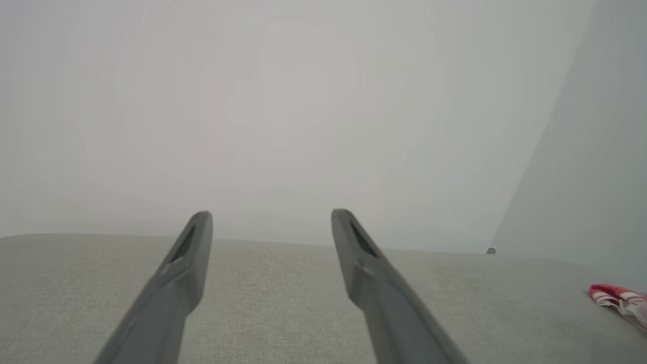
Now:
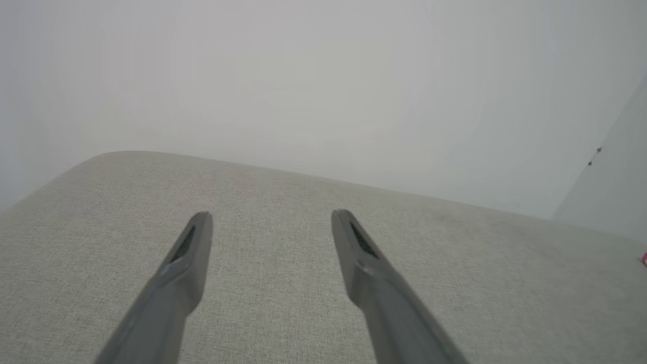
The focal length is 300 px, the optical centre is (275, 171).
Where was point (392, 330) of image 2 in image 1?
on the gripper
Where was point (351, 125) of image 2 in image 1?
[285, 175]
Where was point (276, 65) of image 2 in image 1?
[193, 117]
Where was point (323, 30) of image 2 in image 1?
[242, 77]
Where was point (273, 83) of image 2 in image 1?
[192, 137]
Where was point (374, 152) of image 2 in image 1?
[313, 202]
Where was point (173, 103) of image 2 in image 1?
[70, 168]
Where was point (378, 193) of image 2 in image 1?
[321, 261]
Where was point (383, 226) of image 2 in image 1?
[329, 317]
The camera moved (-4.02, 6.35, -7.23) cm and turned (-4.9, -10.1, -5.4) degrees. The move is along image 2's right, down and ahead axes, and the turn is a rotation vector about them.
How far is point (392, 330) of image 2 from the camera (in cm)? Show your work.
Same point in image 1: it moves with the camera, so can't triangulate
Estimated depth ≈ 6.3 cm
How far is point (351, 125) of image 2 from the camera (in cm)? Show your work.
Same point in image 1: (285, 175)
Lens distortion: small
Corrected for the turn = (285, 175) rotated by (4.9, 10.1, 5.4) degrees = (340, 153)
Parallax in y = 153 − 125 = 28 px
Pixels from centre = 153 − 171 = -18 px
Depth = (focal length × move down − pixels from centre × move ahead) / parallax = (300 × 6.35 − (-18) × (-7.23)) / 28 = (1905 − 130.14) / 28 = 1774.86 / 28 = 63.4 cm
